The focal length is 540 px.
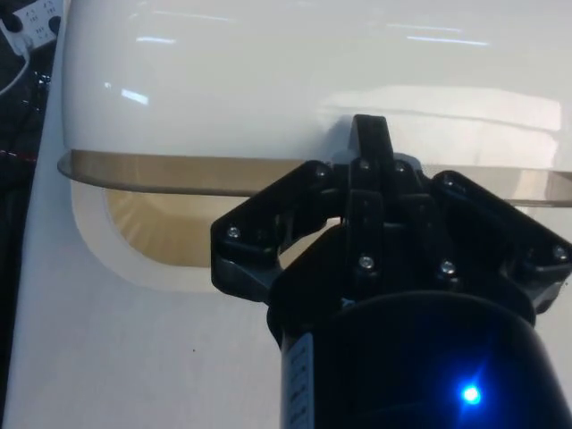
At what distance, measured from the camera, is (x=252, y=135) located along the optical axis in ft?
0.871

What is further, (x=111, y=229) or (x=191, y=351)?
(x=191, y=351)

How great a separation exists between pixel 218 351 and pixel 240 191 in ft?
1.167

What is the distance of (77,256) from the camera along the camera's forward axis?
550mm

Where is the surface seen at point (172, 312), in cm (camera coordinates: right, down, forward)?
(-12.1, 9.3, 57.4)

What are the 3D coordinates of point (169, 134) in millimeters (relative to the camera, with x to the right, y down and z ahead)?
(-57, -43, 262)

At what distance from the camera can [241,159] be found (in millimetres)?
269

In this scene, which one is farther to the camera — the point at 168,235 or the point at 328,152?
the point at 168,235

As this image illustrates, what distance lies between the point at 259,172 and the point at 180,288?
0.572ft

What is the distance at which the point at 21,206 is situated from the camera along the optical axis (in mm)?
1219

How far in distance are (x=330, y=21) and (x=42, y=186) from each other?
37.9 centimetres

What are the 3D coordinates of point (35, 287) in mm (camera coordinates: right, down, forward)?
(-255, 64, 554)

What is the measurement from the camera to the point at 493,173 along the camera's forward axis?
0.284 m

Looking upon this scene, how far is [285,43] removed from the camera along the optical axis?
0.256 metres

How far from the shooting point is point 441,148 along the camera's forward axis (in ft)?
0.904

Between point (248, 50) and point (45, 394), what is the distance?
484mm

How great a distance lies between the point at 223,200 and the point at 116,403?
0.255m

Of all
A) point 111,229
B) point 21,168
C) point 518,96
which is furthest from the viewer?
point 21,168

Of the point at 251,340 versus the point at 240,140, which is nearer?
the point at 240,140

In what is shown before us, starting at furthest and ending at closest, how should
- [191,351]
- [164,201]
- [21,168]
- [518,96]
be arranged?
[21,168] → [191,351] → [164,201] → [518,96]

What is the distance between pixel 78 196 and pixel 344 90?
0.215 m

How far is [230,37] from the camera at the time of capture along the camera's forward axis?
0.833ft

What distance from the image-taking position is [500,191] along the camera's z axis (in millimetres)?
287
